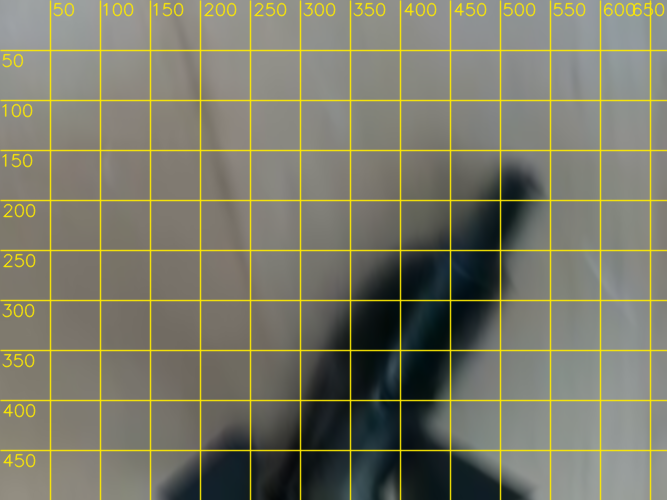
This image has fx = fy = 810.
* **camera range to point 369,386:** 9.1 centimeters
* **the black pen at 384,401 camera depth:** 9.1 centimeters
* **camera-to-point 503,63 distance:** 8.4 centimeters
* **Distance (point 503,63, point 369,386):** 3.6 centimeters
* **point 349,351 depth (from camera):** 9.1 centimeters
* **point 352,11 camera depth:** 8.0 centimeters
